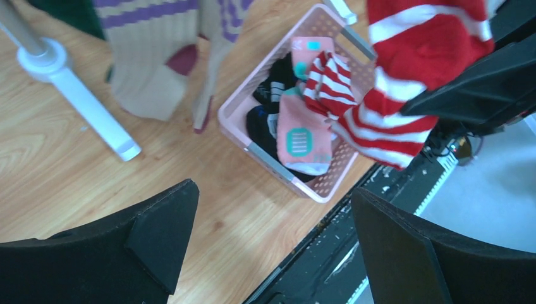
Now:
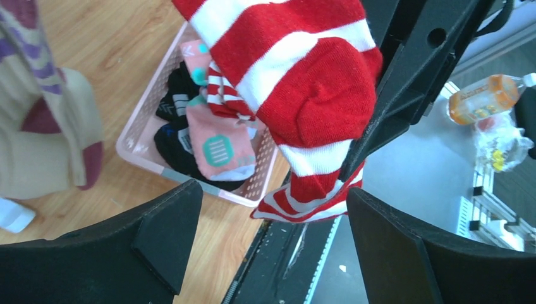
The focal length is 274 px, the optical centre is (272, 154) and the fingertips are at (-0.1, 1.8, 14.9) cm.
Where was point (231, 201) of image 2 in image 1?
[301, 190]
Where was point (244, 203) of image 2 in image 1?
[312, 196]
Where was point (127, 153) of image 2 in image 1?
[225, 119]
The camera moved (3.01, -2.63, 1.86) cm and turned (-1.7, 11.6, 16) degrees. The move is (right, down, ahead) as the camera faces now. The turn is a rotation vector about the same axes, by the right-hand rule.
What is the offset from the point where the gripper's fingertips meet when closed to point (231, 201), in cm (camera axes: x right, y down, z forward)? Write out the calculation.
Match in image 1: (301, 190)
Lens distortion: small
With the camera's turn undone = (301, 190) rotated by (1.7, -11.6, -16) degrees = (254, 180)
Shift in x = 254 − 231 = 23 px
Pixels from centre = 254 − 272 = -18 px
Depth = (focal length × move right − pixels from centre × move ahead) / shift = (274 × 3.01 − (-18) × 1.86) / 23 = (824.74 − (-33.48)) / 23 = 858.22 / 23 = 37.3 cm
Right of the camera = (x − centre x) × depth / focal length = (231 − 272) × 37.3 / 274 = -5.6 cm
Down from the camera = (y − centre y) × depth / focal length = (201 − 154) × 37.3 / 274 = 6.4 cm
From the fingertips = (right, down, depth) − fingertips = (-5.6, 6.4, 37.3) − (-0.1, 1.8, 14.9) = (-5.5, 4.6, 22.4) cm
Between the fingers? no
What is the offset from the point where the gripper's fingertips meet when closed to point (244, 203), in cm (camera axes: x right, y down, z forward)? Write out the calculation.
Match in image 1: (312, 196)
Lens distortion: small
With the camera's turn undone = (312, 196) rotated by (1.7, -11.6, -16) degrees = (266, 183)
Shift in x = 266 − 244 = 22 px
Pixels from centre = 266 − 272 = -6 px
Depth = (focal length × move right − pixels from centre × move ahead) / shift = (274 × 3.01 − (-6) × 1.86) / 22 = (824.74 − (-11.16)) / 22 = 835.9 / 22 = 38.0 cm
Right of the camera = (x − centre x) × depth / focal length = (244 − 272) × 38.0 / 274 = -3.9 cm
Down from the camera = (y − centre y) × depth / focal length = (203 − 154) × 38.0 / 274 = 6.8 cm
From the fingertips = (right, down, depth) − fingertips = (-3.9, 6.8, 38.0) − (-0.1, 1.8, 14.9) = (-3.8, 5.0, 23.1) cm
Between the fingers? no
